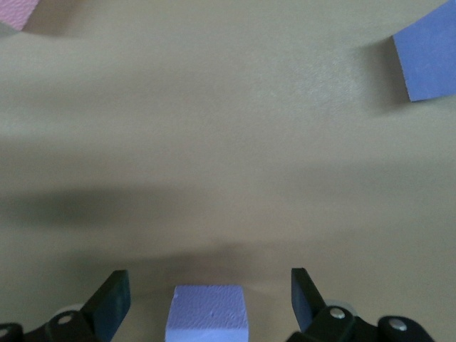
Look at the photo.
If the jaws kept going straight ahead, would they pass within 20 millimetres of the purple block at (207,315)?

no

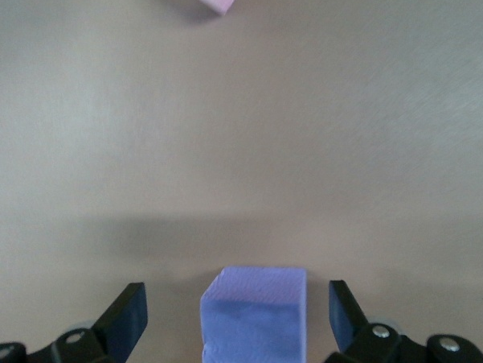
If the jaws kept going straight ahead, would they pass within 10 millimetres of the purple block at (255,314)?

no

